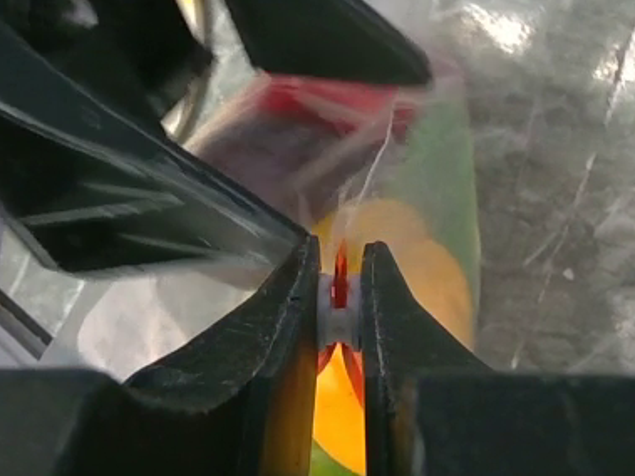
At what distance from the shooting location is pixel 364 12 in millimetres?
204

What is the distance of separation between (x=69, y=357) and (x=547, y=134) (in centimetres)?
46.7

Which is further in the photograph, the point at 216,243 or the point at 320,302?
the point at 216,243

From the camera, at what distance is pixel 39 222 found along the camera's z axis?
0.609 feet

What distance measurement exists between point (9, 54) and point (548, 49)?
0.829ft

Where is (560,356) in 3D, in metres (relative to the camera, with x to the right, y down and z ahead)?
(0.122, 0.059, 0.329)

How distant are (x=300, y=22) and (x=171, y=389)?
0.171 m

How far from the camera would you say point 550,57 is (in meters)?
0.315

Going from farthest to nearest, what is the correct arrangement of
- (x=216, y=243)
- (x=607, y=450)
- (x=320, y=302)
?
(x=216, y=243), (x=320, y=302), (x=607, y=450)

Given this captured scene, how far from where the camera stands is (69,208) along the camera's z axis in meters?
0.182

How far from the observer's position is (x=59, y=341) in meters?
0.615

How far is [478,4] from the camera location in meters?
0.335

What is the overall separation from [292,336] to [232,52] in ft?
1.269

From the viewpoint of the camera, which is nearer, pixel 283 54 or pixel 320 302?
pixel 320 302

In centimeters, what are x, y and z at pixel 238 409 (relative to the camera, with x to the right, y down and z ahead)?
(-0.7, 1.6, 6.3)

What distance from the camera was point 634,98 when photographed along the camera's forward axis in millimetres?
293

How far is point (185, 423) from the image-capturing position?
0.151 feet

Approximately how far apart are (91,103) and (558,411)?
0.148m

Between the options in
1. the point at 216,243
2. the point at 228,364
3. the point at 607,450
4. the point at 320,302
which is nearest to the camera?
the point at 607,450

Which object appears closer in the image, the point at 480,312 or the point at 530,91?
the point at 530,91

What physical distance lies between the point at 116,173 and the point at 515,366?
0.248 metres

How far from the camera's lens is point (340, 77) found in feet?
0.751

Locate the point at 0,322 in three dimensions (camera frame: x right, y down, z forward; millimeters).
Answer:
(-313, 82, 684)
